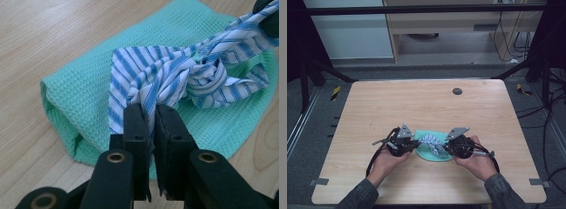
**Question:** Is the gap between the camera and the point at (x=46, y=25) smaller than 40 cm?
**Answer:** yep

**Question:** Could you check which is nearer to the camera, the striped cloth at pixel (x=173, y=74) or the point at (x=131, y=138)?
**Answer:** the point at (x=131, y=138)

**Question:** Which one is more in the foreground, the point at (x=64, y=33) or the point at (x=269, y=189)?
**Answer:** the point at (x=269, y=189)

